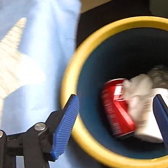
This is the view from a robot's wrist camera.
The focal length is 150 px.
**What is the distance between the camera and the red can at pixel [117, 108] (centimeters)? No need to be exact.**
about 25 cm

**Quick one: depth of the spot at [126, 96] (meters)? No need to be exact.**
about 0.26 m

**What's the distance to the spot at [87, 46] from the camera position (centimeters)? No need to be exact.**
about 24 cm

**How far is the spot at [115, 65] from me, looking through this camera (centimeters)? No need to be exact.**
about 29 cm

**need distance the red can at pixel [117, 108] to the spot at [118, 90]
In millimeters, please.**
about 33 mm

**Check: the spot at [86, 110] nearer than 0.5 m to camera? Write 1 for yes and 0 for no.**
1

